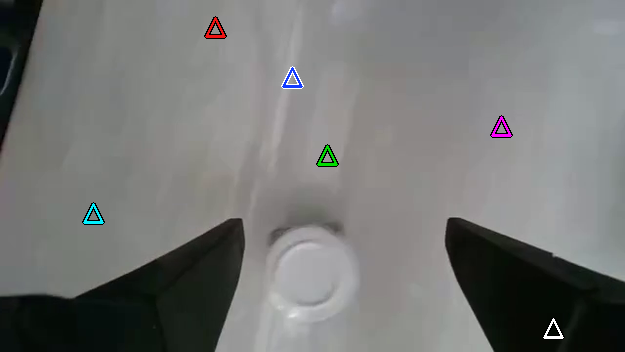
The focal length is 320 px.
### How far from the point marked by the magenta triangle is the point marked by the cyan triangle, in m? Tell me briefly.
Estimated: 0.348 m.

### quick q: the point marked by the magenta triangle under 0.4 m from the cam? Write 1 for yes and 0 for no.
1

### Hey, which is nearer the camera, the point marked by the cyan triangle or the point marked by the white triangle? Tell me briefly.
The point marked by the white triangle, I think.

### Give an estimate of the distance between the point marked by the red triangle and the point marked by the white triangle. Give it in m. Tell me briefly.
About 0.294 m apart.

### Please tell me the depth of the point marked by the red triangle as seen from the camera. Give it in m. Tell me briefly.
Around 0.271 m.

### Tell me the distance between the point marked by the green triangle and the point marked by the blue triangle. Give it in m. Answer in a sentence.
The distance is about 0.072 m.

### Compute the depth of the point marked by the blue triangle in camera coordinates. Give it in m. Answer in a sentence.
It's 0.269 m away.

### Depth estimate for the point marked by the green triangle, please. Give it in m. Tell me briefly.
Depth: 0.265 m.

